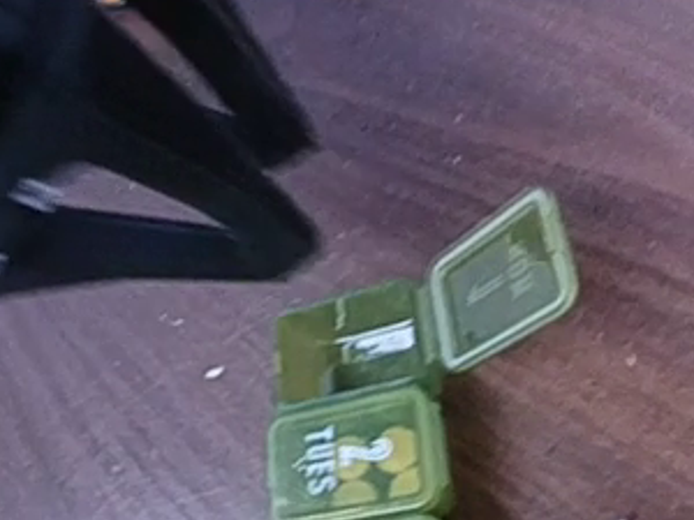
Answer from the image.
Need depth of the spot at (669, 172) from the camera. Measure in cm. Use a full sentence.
Measured from the camera, the spot at (669, 172) is 19.4 cm away.
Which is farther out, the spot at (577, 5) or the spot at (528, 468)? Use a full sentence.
Between the spot at (577, 5) and the spot at (528, 468), the greater distance from the camera belongs to the spot at (577, 5).
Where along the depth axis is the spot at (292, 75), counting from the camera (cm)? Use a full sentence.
From the lens, the spot at (292, 75) is about 26.9 cm away.
